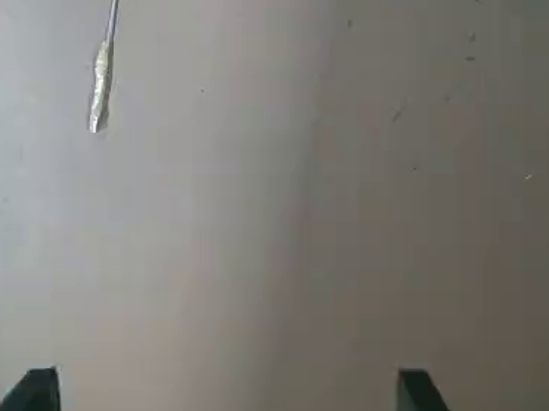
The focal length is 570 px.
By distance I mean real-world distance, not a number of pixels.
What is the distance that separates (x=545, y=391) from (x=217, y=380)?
0.36 m

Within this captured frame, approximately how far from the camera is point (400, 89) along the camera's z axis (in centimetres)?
55.4

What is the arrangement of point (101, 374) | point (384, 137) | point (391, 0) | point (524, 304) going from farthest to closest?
point (101, 374) > point (524, 304) > point (384, 137) > point (391, 0)

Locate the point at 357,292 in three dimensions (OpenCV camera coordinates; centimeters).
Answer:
(8.8, 9.1, 61.1)

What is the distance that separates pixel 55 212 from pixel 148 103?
0.16 meters

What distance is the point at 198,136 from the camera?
574 mm

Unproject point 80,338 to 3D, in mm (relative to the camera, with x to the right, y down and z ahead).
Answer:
(-216, 147, 638)

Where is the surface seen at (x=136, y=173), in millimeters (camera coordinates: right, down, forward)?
(-142, -34, 587)

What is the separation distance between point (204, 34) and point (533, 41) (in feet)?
1.03

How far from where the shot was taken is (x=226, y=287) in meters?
0.61

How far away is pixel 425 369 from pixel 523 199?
0.686ft

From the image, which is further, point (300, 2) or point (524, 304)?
point (524, 304)

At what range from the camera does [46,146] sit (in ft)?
1.91

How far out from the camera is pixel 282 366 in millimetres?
636

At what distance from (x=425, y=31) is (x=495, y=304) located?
0.957 feet

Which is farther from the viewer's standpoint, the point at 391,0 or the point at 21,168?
the point at 21,168

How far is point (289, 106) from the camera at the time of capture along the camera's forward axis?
0.56 m

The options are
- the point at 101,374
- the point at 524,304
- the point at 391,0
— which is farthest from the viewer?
the point at 101,374

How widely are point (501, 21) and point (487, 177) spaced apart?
15.2cm

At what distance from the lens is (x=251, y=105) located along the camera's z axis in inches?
22.20

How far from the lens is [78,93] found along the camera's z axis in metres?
0.57

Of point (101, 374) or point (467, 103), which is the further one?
point (101, 374)

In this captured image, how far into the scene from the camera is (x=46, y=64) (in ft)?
1.84
